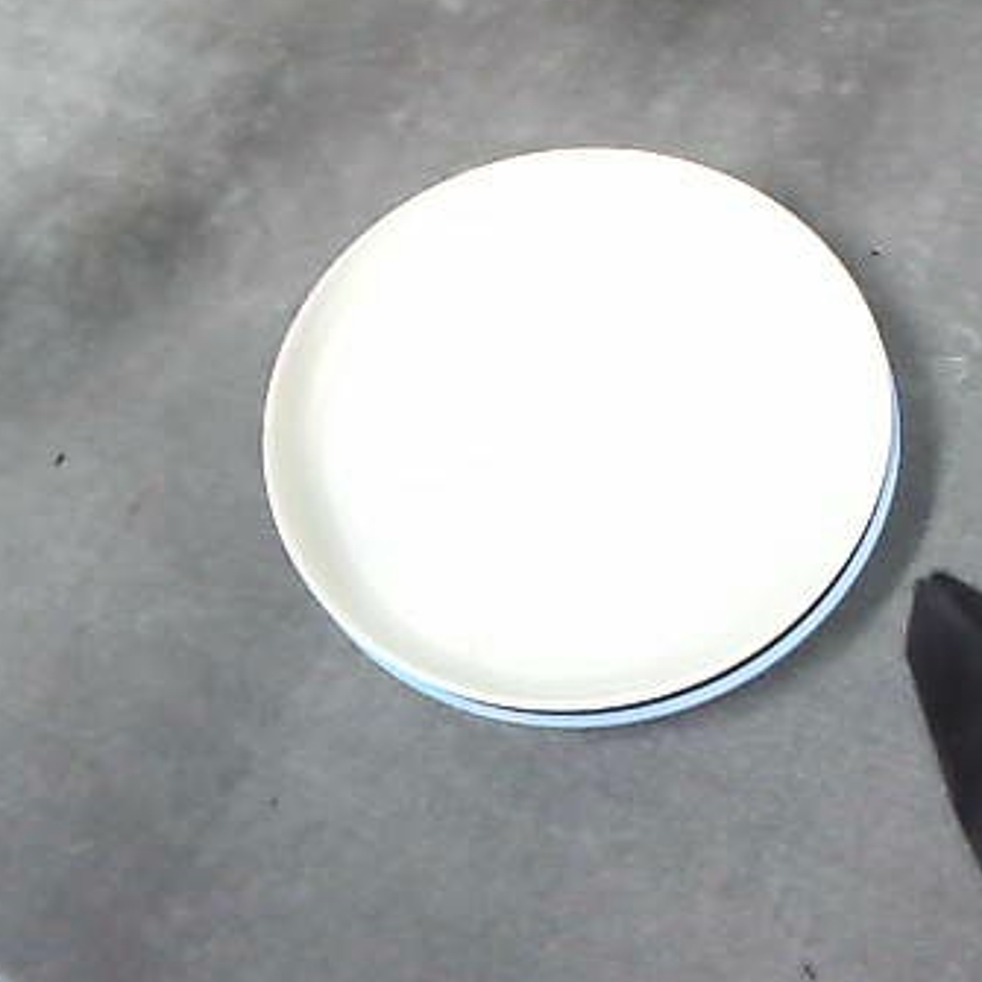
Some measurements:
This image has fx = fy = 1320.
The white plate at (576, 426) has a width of 204 millimetres.
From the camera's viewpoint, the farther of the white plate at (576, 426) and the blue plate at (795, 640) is the white plate.
